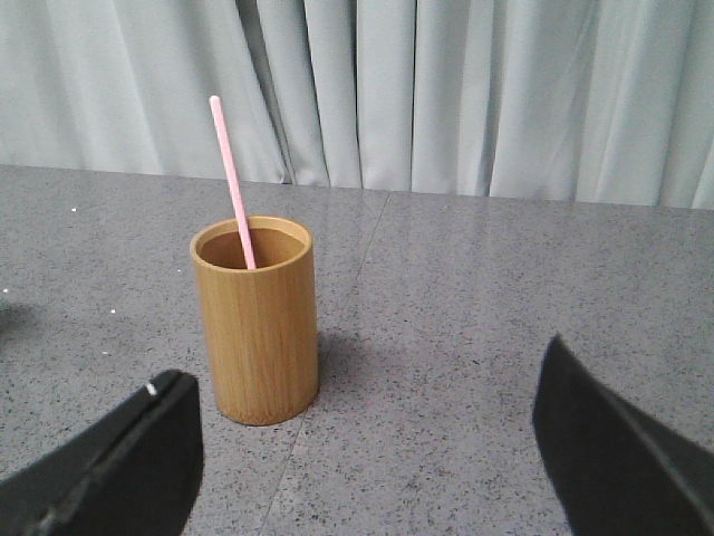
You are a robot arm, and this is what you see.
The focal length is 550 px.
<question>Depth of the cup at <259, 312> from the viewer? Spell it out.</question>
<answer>thirty-five centimetres</answer>
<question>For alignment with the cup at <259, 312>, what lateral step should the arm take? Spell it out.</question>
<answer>six centimetres to the left</answer>
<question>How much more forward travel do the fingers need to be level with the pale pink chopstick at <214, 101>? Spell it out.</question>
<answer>thirty-one centimetres</answer>
